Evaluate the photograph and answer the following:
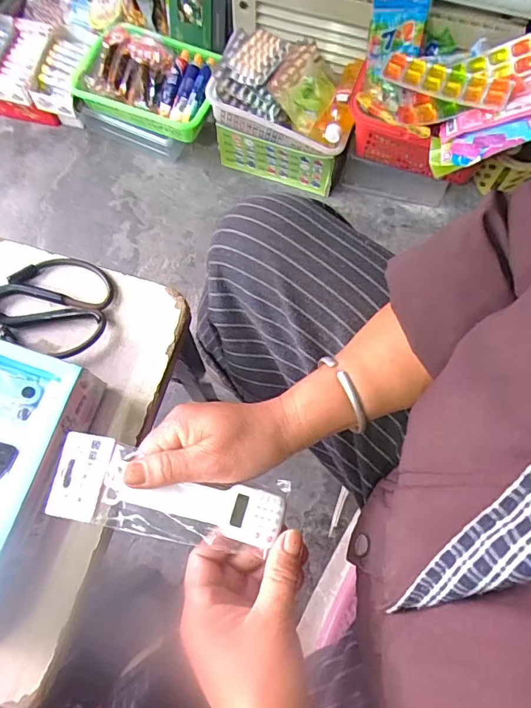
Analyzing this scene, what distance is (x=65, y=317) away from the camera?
0.400 meters

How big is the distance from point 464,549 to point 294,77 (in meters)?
0.881

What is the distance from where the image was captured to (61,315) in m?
0.400

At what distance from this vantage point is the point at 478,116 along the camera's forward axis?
0.725 meters

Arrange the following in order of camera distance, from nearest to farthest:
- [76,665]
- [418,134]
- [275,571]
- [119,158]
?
[275,571]
[76,665]
[418,134]
[119,158]

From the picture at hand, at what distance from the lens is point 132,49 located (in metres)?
0.868

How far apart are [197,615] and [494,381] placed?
0.206 meters

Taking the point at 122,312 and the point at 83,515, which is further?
the point at 122,312

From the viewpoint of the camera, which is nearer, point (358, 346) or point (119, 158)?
point (358, 346)

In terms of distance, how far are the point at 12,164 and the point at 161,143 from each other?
12.64 inches

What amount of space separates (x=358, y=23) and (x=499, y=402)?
2.775 ft

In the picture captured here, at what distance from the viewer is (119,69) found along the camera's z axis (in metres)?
0.860

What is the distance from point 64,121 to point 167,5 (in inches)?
12.43

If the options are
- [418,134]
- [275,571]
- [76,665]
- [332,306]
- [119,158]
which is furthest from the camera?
[119,158]

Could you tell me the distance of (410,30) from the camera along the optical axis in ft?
2.482

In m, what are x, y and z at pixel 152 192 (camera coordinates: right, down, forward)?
(-0.235, -0.333, 0.953)

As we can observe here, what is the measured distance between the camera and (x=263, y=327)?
15.57 inches

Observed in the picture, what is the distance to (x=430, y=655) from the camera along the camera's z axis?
0.163m

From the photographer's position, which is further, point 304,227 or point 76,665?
point 76,665

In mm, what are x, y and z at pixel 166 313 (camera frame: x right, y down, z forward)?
(-87, -36, 407)

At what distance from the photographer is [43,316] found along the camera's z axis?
402 millimetres

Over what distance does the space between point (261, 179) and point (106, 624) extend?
857mm

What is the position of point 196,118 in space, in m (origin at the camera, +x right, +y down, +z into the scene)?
(-0.123, -0.420, 0.821)
